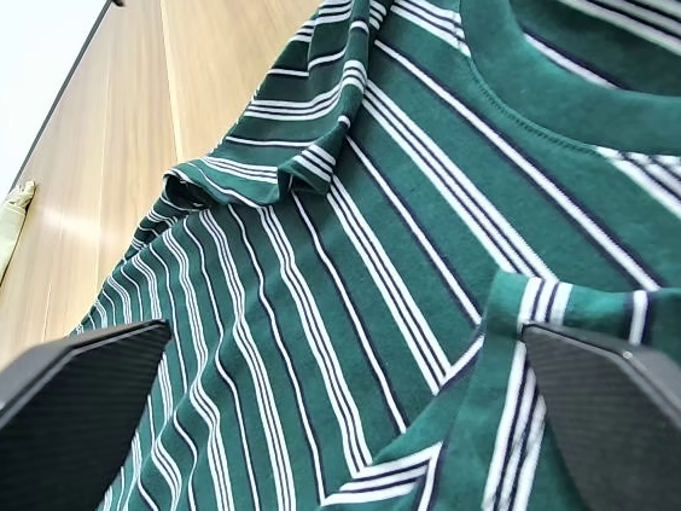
camera distance difference pixel (138, 25) vs pixel (246, 456)	33.2 cm
camera distance difference pixel (123, 169) vs pixel (144, 308)	10.7 cm
camera distance difference pixel (108, 208) vs pixel (505, 98)	23.5 cm
pixel (571, 207) distance to camera	9.9 cm
pixel (505, 98)–pixel (246, 456) distance	16.8 cm
